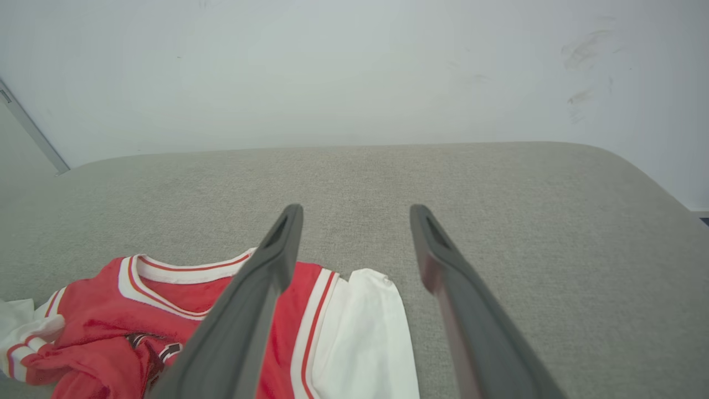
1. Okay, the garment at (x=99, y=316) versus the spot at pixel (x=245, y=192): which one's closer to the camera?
the garment at (x=99, y=316)
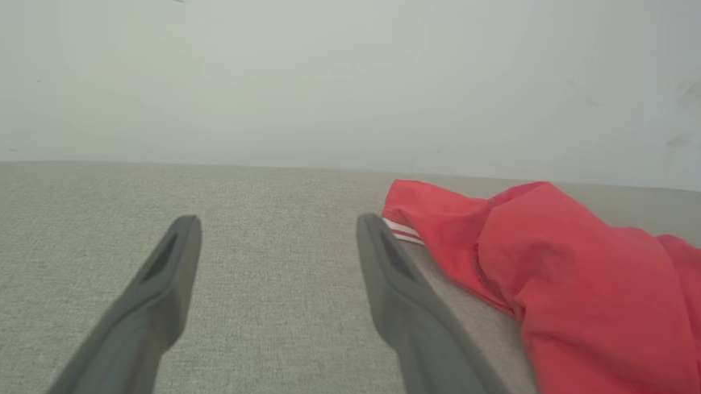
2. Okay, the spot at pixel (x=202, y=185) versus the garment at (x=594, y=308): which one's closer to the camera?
the garment at (x=594, y=308)
